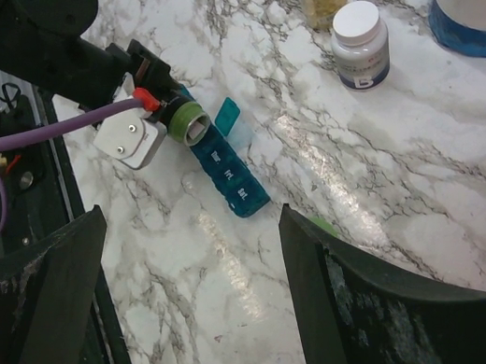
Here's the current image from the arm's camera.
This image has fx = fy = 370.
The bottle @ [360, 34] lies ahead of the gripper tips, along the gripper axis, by 0.21 meters.
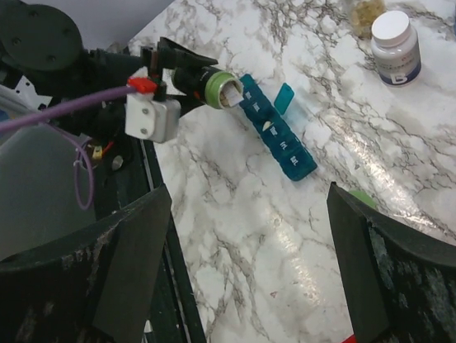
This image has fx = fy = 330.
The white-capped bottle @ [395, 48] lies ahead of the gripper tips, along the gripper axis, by 0.23 meters.
